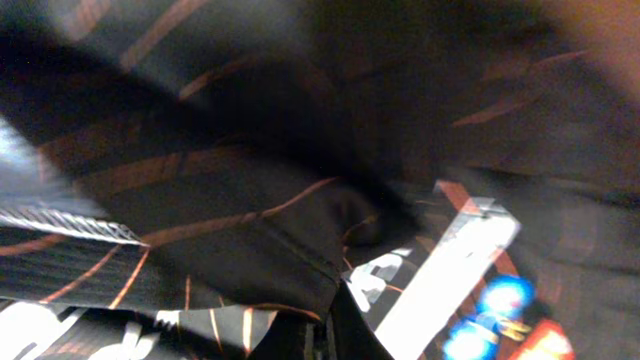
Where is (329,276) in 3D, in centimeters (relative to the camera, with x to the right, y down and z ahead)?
(0.3, 2.7, 9.0)

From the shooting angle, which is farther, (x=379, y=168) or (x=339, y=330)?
(x=379, y=168)

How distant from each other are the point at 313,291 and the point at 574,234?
12.6cm

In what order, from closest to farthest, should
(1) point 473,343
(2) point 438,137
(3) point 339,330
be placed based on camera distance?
(3) point 339,330, (2) point 438,137, (1) point 473,343

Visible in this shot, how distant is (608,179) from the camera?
0.134 meters

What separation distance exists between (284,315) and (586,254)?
14.5 centimetres

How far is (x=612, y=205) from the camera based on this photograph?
135 mm

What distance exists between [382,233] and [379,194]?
16mm

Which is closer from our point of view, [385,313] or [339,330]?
[339,330]

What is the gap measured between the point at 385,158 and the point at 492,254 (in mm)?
62

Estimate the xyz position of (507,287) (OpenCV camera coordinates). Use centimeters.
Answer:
(8.3, 4.8, 14.1)

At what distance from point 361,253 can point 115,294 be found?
0.279ft

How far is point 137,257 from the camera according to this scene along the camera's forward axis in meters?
0.102

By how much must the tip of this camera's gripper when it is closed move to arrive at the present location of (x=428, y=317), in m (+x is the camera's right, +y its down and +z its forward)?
(0.048, 0.025, 0.043)

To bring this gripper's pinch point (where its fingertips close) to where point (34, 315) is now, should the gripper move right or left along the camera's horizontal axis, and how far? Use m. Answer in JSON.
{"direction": "left", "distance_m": 0.090}

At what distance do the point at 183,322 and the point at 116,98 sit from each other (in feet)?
0.255

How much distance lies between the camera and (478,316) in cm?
14.4

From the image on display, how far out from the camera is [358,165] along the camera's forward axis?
0.413ft

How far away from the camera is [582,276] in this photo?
143 mm

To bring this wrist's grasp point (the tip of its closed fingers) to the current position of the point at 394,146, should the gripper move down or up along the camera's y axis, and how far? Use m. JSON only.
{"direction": "up", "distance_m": 0.047}

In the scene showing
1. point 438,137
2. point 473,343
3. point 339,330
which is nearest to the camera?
point 339,330

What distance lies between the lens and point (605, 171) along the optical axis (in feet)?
0.436

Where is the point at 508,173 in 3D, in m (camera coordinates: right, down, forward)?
(0.078, -0.002, 0.132)

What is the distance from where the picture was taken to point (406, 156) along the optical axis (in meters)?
0.126

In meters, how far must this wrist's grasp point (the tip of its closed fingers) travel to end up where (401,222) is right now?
0.052

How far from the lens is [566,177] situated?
13.4 cm

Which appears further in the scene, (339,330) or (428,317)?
(428,317)
